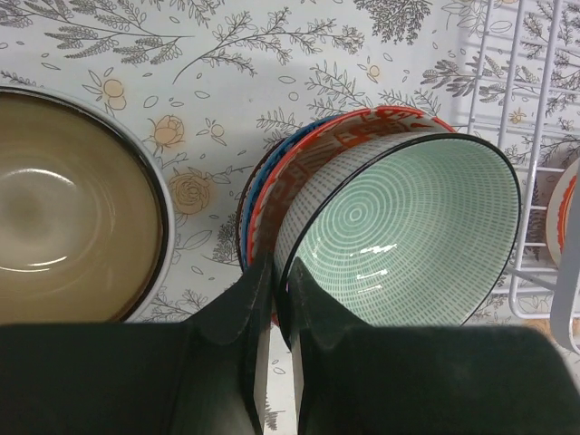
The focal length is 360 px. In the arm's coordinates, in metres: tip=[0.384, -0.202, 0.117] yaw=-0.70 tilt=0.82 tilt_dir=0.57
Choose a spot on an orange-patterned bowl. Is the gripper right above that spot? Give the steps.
Orange-patterned bowl: pixel (353, 129)
Spot straight below the gripper: (238, 234)
Gap right in the picture: about 0.023 m
Gap up in the picture: about 0.053 m
Picture right, in the arm's axes = (cos(yaw), sin(yaw)) = (cos(-0.70), sin(-0.70)) = (0.765, -0.644)
Picture up, in the arm's axes = (-sin(yaw), cos(yaw)) = (0.644, 0.765)
Move = gap right * picture right + gap up * picture up = 0.023 * (0.765, -0.644) + 0.053 * (0.644, 0.765) = (0.052, 0.026) m
Goal = tip + move = (0.384, -0.202) + (0.052, 0.026) = (0.436, -0.176) m
Distance to move = sqrt(0.052^2 + 0.026^2) = 0.058 m
Lined up (within 0.02 m)? 0.058 >= 0.02, so no
